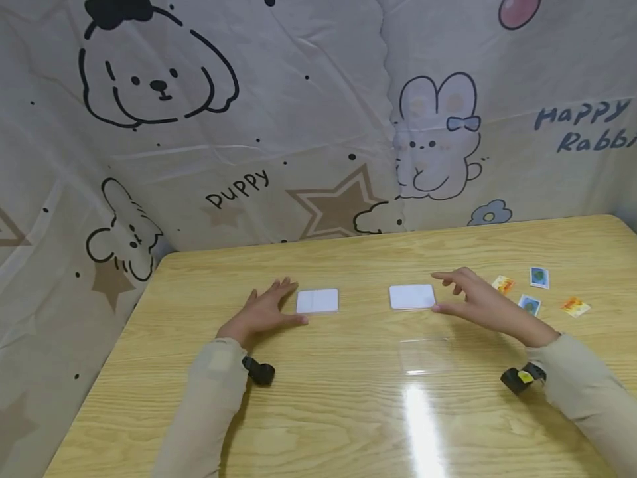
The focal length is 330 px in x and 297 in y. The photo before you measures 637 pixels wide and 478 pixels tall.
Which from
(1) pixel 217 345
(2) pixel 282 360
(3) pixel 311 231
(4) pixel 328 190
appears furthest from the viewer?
(3) pixel 311 231

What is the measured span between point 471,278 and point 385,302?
0.559 feet

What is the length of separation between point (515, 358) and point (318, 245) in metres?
0.43

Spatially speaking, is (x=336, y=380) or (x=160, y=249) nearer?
(x=336, y=380)

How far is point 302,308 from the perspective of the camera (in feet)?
1.97

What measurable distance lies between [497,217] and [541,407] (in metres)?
0.40

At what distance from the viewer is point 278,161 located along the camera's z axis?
0.59 meters

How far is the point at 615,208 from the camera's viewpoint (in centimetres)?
62.4

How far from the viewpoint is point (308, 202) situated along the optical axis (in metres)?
0.66

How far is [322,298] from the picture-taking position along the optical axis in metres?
0.61

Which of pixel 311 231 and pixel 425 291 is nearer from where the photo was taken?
pixel 425 291

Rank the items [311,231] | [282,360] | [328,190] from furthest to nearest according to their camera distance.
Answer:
[311,231]
[328,190]
[282,360]

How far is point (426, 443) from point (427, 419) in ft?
0.10

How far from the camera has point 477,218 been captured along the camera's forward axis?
2.200 ft

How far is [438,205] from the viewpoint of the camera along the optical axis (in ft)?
2.14

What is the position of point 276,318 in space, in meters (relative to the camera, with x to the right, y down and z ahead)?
(-0.070, 0.148, 0.551)

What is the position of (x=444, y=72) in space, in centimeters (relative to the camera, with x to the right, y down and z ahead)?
(18.6, -27.4, 47.4)

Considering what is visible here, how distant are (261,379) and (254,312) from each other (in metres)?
0.11

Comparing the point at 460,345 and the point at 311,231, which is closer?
the point at 460,345

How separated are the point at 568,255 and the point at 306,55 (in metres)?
0.60

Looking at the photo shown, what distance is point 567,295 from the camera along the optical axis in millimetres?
531

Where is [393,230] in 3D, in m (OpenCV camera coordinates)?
(0.167, -0.021, 0.713)

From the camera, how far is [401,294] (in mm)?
582
